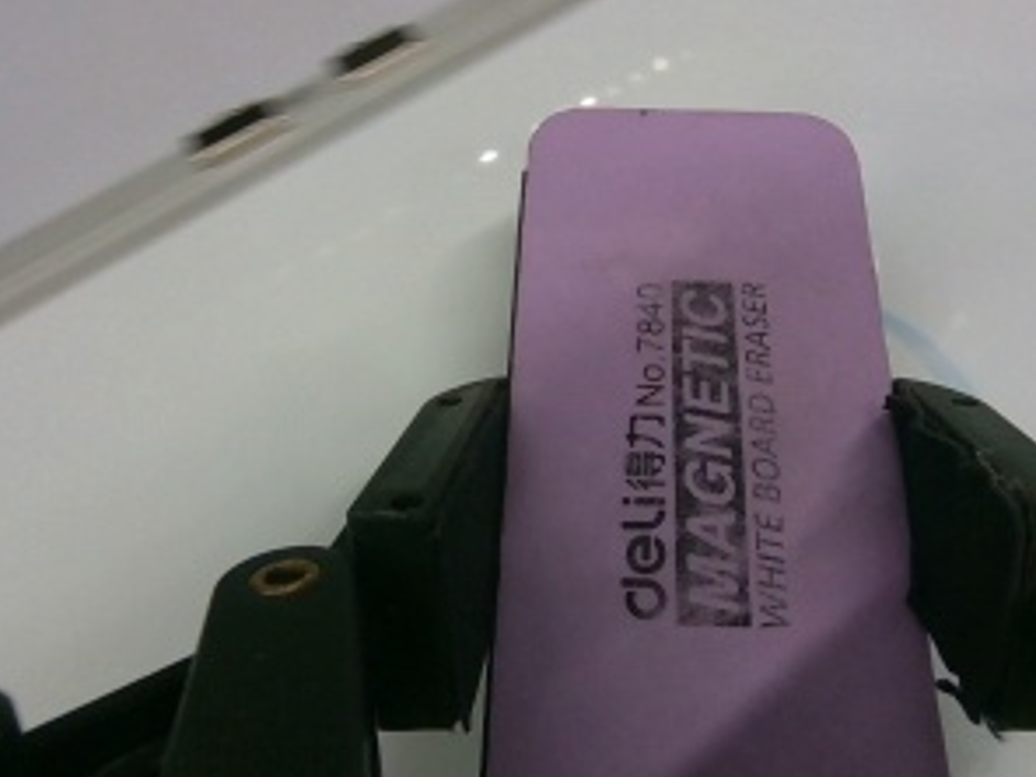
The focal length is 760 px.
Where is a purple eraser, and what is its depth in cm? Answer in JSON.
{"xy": [712, 701], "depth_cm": 7.8}
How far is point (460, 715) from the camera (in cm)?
7.4
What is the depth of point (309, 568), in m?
0.064
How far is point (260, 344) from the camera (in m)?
0.143
